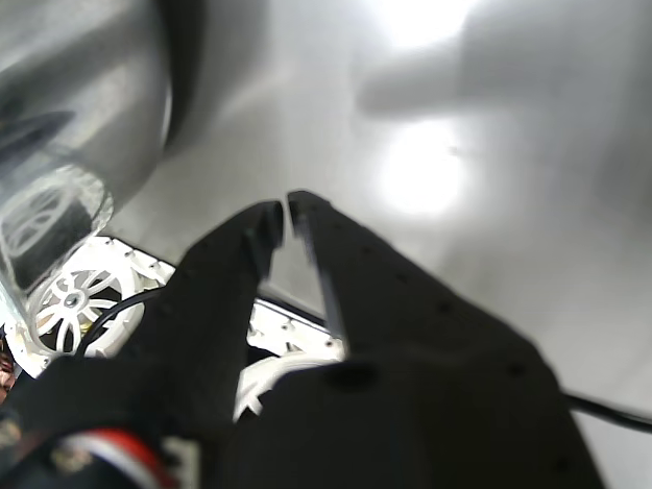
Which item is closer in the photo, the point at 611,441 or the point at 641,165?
the point at 641,165

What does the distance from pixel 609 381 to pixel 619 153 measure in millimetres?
107

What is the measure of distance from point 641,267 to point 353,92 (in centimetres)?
10.8

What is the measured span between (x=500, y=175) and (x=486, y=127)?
16mm

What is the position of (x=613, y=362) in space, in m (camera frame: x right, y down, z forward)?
(0.116, 0.047, 0.143)

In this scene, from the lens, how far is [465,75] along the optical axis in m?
0.11

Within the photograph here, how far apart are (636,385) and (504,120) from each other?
0.13 meters

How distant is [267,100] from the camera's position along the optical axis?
147 millimetres

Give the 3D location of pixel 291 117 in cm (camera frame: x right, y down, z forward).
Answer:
(-1.1, -4.3, 14.8)

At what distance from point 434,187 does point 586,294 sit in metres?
0.07

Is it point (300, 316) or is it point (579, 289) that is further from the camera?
point (300, 316)

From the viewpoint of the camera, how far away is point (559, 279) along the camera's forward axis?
0.14 m

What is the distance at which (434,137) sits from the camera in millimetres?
126

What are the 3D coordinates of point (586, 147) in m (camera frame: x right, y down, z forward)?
(0.070, -0.026, 0.101)

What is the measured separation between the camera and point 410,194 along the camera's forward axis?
0.14 metres

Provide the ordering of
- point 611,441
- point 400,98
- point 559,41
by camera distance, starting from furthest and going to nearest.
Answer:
point 611,441 → point 400,98 → point 559,41

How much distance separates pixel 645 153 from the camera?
0.296 ft

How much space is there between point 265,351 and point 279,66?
163 mm

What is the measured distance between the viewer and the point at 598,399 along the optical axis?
6.33 inches

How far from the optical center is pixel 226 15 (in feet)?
0.42

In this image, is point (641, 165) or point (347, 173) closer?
point (641, 165)

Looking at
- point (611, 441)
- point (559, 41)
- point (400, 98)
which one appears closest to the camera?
point (559, 41)

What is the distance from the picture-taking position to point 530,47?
0.09 meters
